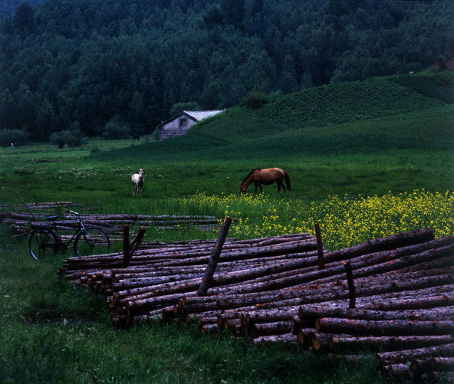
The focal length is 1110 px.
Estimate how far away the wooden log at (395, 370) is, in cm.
1198.4
